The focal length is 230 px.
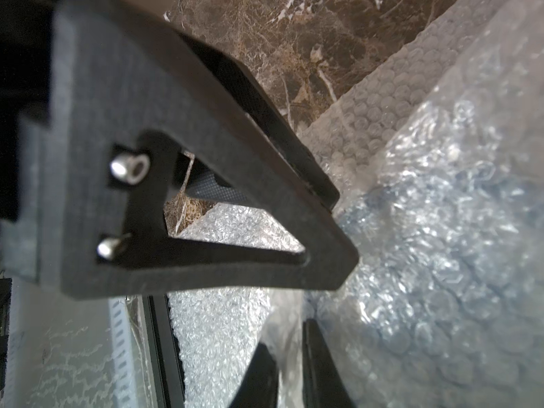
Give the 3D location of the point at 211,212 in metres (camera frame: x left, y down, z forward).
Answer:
(0.061, 0.008, 0.239)

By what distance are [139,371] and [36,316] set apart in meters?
0.32

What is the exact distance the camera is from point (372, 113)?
0.518 feet

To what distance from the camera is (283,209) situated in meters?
0.06

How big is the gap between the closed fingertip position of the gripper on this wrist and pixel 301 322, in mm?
14

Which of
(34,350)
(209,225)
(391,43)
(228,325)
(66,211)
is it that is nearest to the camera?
(66,211)

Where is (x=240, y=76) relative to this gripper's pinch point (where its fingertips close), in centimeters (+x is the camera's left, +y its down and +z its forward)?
(2.2, -10.3, 0.7)

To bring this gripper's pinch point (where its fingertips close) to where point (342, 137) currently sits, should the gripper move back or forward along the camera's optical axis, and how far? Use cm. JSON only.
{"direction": "forward", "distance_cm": 7.4}

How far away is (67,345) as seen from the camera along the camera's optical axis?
35.5 centimetres

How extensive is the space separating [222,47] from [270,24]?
0.222ft

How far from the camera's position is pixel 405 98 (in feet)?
0.48

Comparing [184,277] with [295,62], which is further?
[295,62]

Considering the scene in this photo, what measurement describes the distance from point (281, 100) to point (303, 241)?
17.8cm

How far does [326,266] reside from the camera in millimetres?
67

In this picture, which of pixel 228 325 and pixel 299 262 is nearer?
pixel 299 262

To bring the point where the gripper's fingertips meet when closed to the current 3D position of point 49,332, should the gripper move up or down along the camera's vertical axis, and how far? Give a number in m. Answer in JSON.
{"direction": "down", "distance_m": 0.141}

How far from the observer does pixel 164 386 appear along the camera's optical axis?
236 mm

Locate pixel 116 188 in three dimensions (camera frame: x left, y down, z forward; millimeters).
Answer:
(33, -3, 51)

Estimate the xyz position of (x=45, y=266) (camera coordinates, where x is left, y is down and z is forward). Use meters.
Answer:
(0.052, 0.013, 0.057)

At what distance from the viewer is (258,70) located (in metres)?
0.23

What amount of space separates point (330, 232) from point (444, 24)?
0.17 metres

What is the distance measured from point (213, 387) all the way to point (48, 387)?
1.105ft

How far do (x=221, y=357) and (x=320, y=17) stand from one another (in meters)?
0.29

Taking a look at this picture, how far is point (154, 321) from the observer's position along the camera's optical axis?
26.1cm

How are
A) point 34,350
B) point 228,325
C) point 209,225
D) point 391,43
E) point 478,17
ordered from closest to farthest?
point 478,17, point 391,43, point 228,325, point 209,225, point 34,350

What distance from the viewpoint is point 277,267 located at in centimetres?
6.7

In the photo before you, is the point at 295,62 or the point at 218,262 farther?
the point at 295,62
